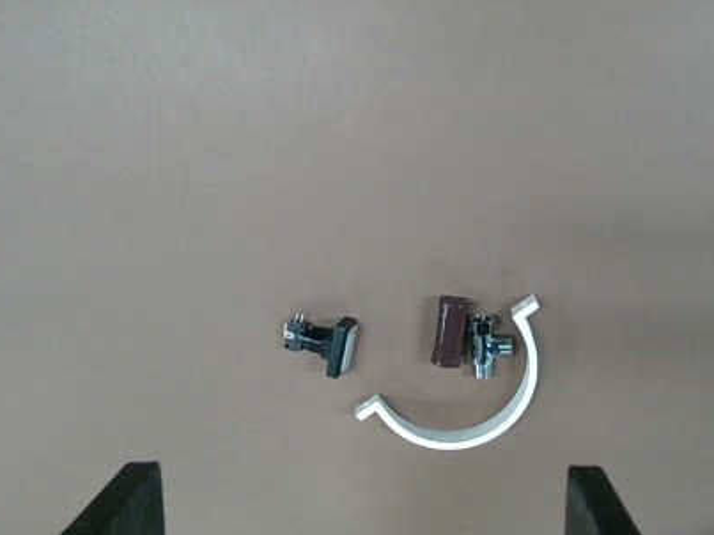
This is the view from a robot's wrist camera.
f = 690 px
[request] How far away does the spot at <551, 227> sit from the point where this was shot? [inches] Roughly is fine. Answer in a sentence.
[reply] The distance between the lens and the spot at <551, 227> is 24 in.
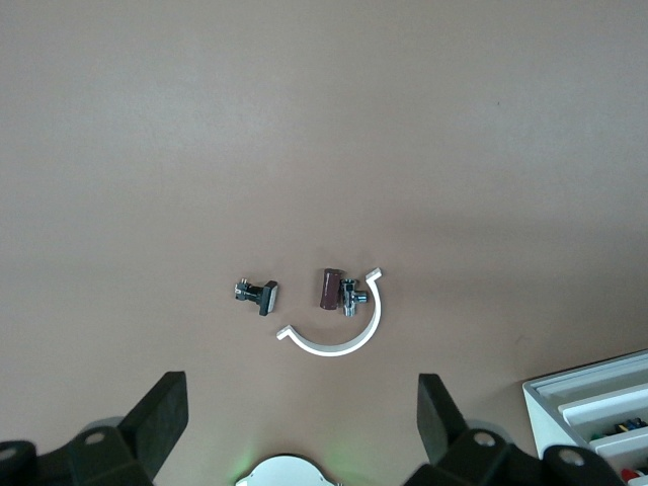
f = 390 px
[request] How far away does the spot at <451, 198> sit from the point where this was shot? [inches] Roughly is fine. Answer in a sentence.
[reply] The distance between the lens and the spot at <451, 198> is 24 in.
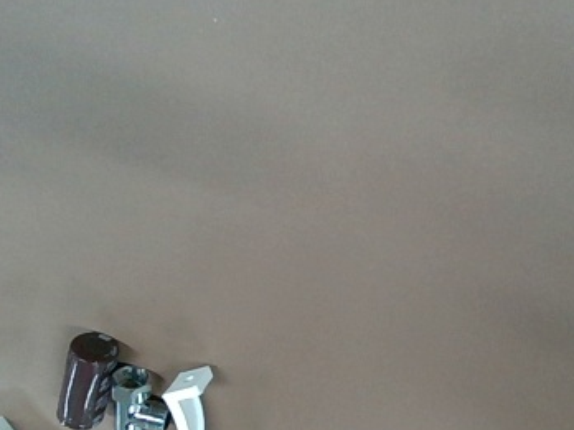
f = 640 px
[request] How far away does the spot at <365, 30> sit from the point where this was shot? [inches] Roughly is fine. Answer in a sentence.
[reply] The distance between the lens and the spot at <365, 30> is 13 in.
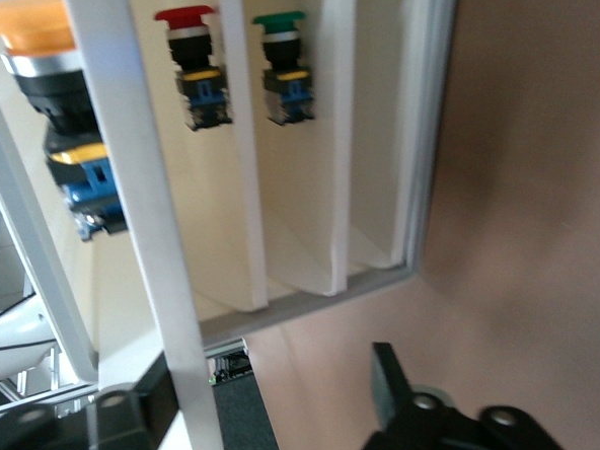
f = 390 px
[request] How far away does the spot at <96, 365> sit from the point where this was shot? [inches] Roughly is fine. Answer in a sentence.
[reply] The distance between the lens and the spot at <96, 365> is 11 in.
